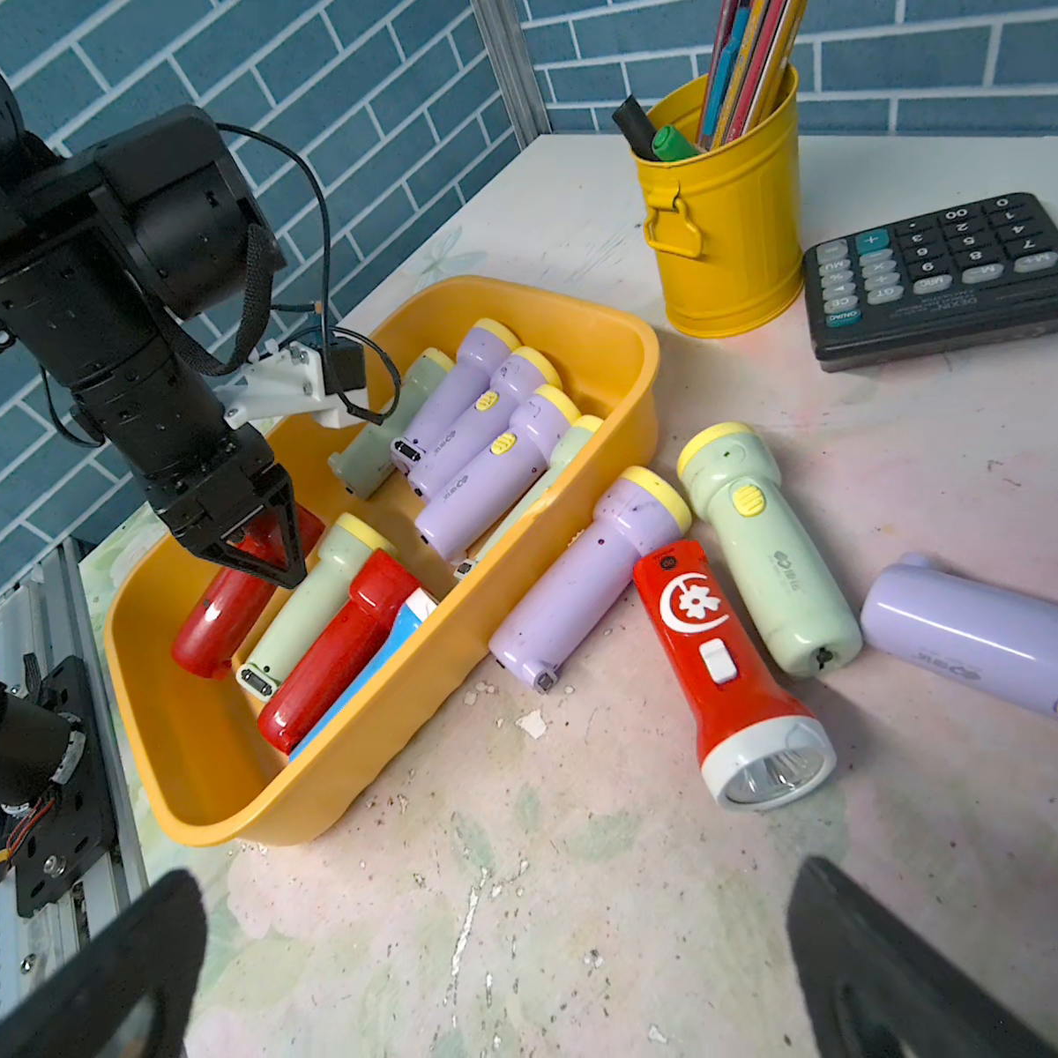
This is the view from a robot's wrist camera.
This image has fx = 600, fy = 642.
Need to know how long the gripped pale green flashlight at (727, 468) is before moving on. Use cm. Approx. 12.2cm.
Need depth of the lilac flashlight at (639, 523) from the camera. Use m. Approx. 0.306m.
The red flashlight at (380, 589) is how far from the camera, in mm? Approx. 346mm.
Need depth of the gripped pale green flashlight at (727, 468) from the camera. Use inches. Approx. 11.7in.
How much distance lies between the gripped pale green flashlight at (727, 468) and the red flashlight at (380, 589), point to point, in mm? Approx. 197mm.
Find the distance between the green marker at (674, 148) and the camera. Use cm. Approx. 32.9cm.
